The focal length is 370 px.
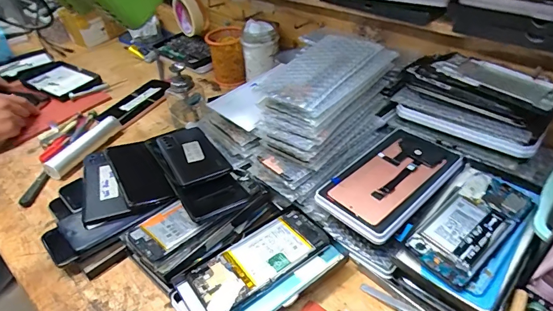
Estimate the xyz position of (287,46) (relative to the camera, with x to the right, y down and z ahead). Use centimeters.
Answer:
(2.1, -20.6, 70.6)

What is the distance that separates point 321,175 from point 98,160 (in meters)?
0.341

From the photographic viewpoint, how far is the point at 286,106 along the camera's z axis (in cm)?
42.2

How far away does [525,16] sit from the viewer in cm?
37.8

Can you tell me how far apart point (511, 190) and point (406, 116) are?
0.527ft

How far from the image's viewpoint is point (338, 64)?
46.0cm

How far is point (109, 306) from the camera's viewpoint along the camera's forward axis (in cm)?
42.3

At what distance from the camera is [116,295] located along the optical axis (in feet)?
1.421

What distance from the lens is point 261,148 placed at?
1.642ft

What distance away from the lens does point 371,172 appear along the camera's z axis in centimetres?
47.9

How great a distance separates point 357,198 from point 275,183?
0.106 m

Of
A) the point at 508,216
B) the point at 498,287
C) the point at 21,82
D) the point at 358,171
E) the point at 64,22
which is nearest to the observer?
the point at 498,287

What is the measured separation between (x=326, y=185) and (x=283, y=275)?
123 mm

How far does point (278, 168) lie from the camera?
1.538ft

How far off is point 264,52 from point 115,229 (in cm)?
41.6

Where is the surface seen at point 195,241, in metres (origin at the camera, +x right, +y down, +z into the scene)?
(-0.095, 0.100, 0.435)

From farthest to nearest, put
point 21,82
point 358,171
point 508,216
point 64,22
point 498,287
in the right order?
point 64,22 > point 21,82 > point 358,171 > point 508,216 > point 498,287

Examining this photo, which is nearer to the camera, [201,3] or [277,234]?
[277,234]

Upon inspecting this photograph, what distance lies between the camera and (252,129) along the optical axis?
489 millimetres

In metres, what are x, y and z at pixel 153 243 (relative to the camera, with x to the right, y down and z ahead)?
(-0.139, 0.100, 0.423)

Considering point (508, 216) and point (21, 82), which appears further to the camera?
point (21, 82)

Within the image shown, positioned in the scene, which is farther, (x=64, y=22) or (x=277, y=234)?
(x=64, y=22)

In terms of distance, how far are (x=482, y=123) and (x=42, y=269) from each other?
0.569 meters
